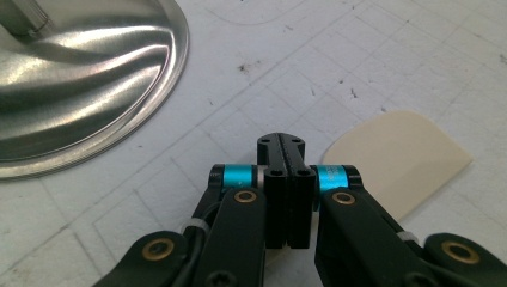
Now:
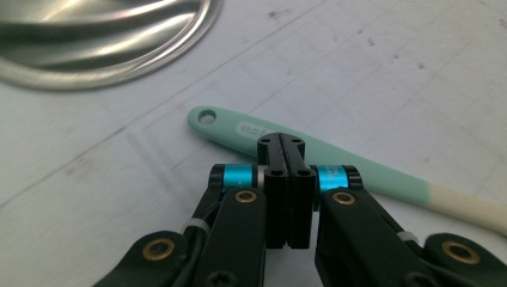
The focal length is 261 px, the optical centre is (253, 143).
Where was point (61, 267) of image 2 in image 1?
out of view
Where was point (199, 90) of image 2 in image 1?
[157, 169]
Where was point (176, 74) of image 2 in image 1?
[132, 150]
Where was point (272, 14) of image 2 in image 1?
[241, 68]
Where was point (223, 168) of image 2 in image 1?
on the gripper
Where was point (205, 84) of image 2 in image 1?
[164, 161]
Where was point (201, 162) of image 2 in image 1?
hidden
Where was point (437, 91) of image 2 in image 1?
[432, 150]
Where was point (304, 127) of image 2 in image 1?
hidden
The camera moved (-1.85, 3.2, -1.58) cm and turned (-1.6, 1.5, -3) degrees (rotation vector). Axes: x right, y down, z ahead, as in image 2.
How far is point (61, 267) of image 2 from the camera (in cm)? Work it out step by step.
Same point in image 1: out of view, so can't triangulate
Estimated depth ≈ 9.2 cm
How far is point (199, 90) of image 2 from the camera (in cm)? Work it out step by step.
Same point in image 1: (157, 169)
Lens distortion: small
Corrected for the turn = (157, 169) rotated by (1.6, -1.5, 3) degrees = (148, 157)
Parallax in y = 157 − 90 = 67 px
Pixels from centre = 157 − 143 = 14 px
Depth = (focal length × move down − pixels from centre × move ahead) ÷ parallax = (261 × 3.2 − 14 × (-1.58)) ÷ 67 = (835.2 − (-22.12)) ÷ 67 = 857.32 ÷ 67 = 12.8 cm
